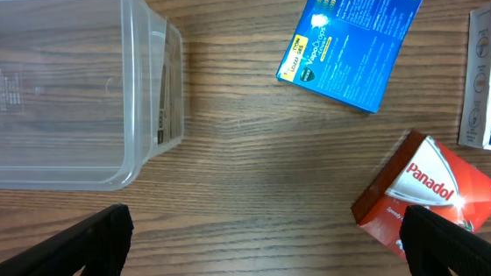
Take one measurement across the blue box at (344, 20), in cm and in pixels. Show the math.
Physical span ≈ 7.6 cm
Edge pixels: (306, 5), (401, 42)
Apparent span = √((401 - 306)² + (42 - 5)²) = 102 px
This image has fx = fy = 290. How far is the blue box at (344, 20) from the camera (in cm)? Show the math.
Depth = focal length · physical span / apparent span = 290 · 7.6 / 102 = 21.6 cm
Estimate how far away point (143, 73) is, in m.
0.166
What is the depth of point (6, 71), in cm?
28.2
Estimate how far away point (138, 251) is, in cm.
27.5
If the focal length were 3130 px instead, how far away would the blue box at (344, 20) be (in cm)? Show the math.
Depth = focal length · physical span / apparent span = 3130 · 7.6 / 102 = 233.2 cm
